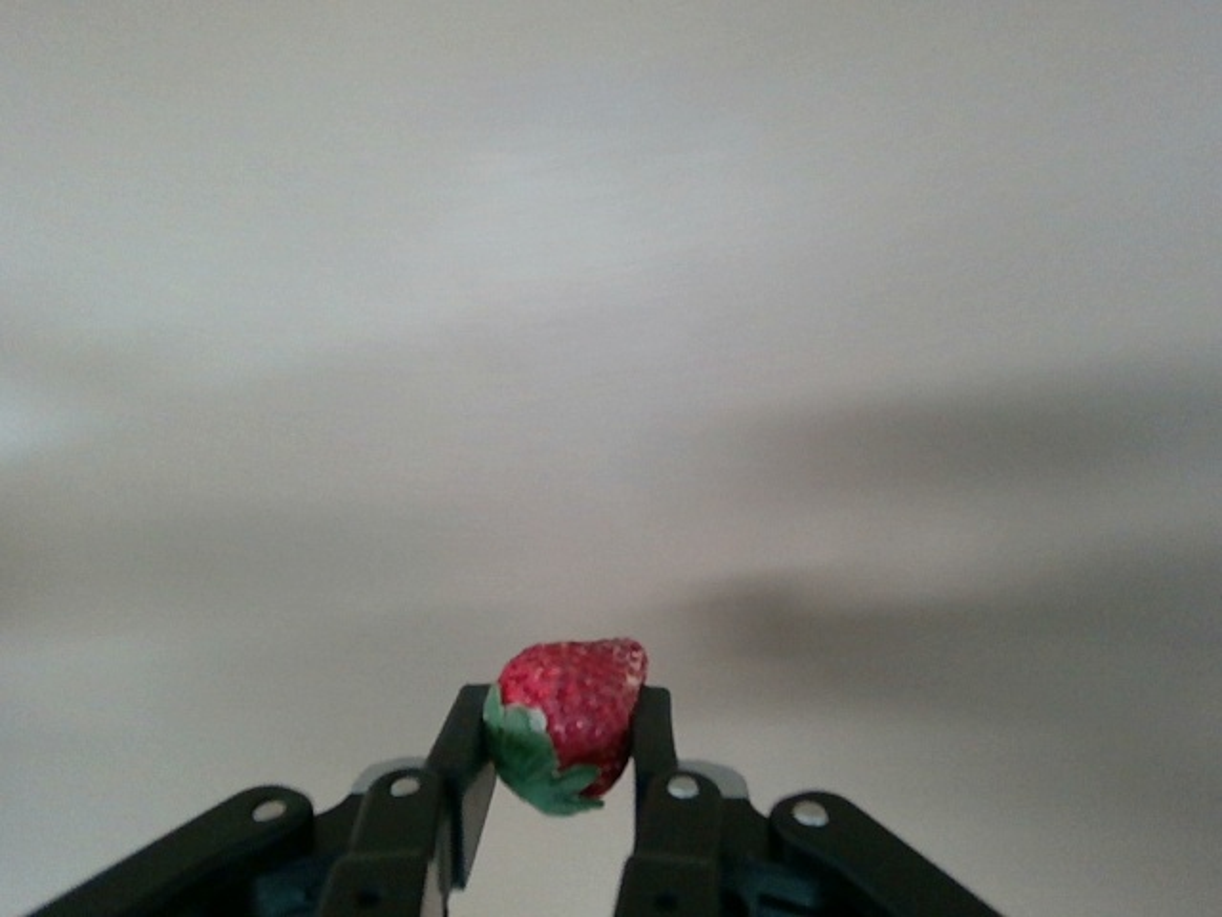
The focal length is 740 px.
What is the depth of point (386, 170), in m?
0.25
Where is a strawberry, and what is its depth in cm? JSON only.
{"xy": [562, 698], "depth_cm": 14.0}
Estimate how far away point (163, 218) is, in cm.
27.5
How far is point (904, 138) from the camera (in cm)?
20.5
